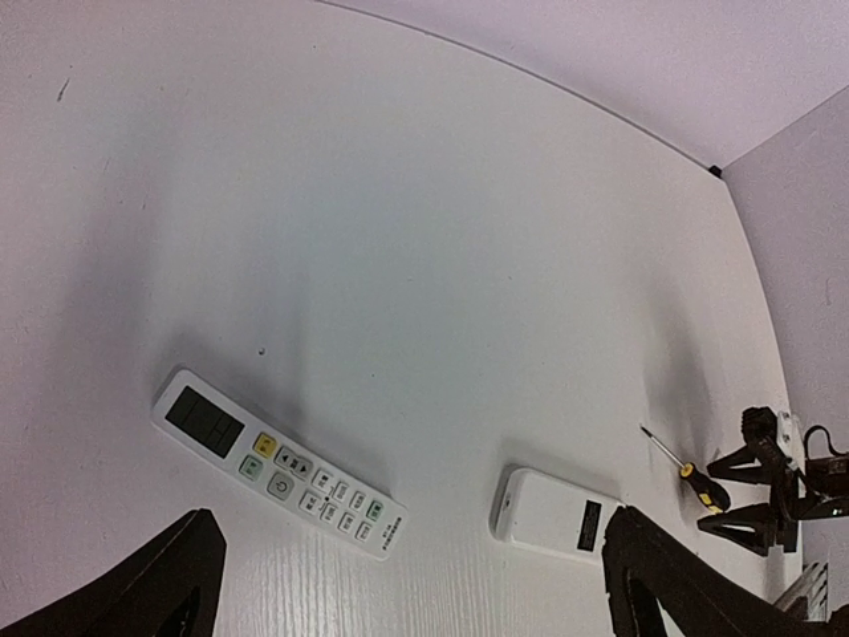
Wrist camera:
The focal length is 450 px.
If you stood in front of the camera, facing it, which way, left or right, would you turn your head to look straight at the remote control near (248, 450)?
right

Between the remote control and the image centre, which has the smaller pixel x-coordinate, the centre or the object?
the object

